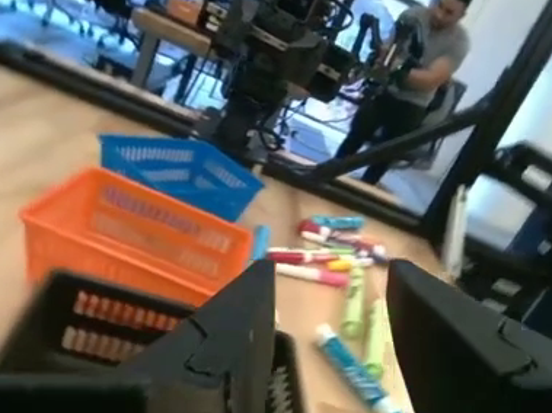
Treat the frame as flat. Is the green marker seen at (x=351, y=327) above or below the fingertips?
below
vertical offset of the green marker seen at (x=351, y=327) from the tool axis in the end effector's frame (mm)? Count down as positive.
203
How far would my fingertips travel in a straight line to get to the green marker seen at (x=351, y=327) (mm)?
344
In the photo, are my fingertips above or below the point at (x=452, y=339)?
above
